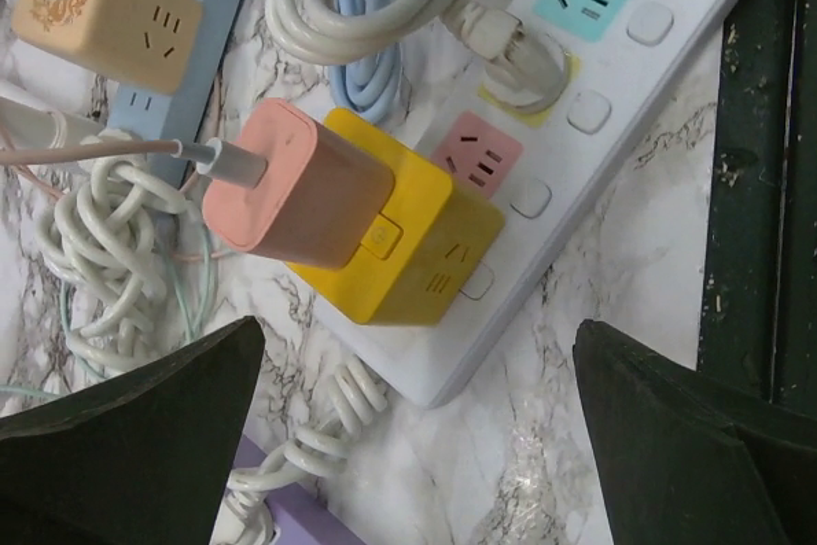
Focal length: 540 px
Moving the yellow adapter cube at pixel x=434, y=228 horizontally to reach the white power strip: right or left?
right
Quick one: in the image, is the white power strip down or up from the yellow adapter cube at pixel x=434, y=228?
up
